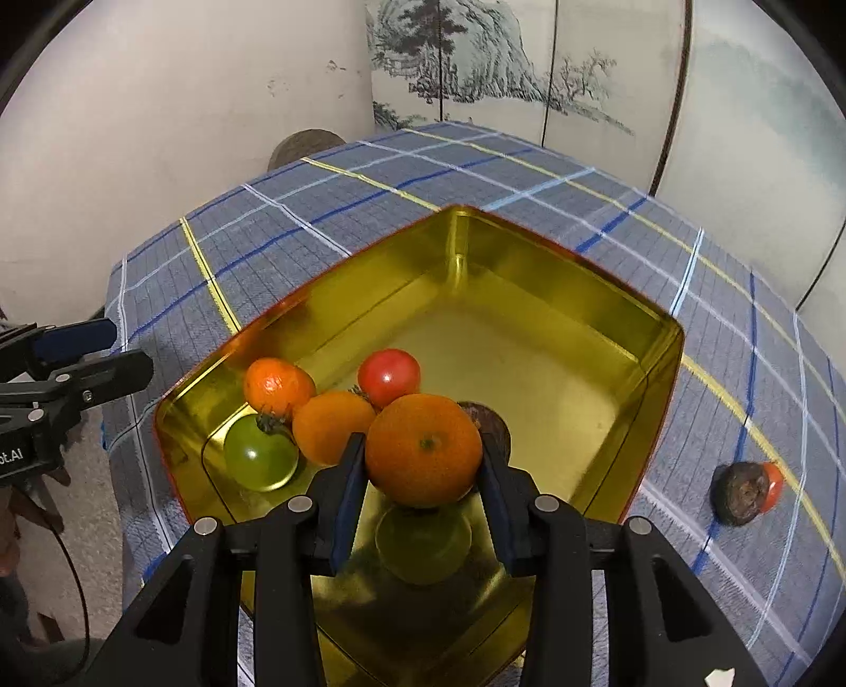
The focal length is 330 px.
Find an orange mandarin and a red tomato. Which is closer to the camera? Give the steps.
Orange mandarin: at (423, 448), depth ≈ 9.6 cm
Red tomato: at (388, 377), depth ≈ 15.3 cm
Comparison: 9.6 < 15.3
Answer: orange mandarin
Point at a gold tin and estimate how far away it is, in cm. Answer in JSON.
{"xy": [526, 237], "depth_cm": 19.3}
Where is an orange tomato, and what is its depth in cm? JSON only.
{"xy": [330, 433], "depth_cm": 13.4}
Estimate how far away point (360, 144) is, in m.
0.469
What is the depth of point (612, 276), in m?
0.165
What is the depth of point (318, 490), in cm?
8.3
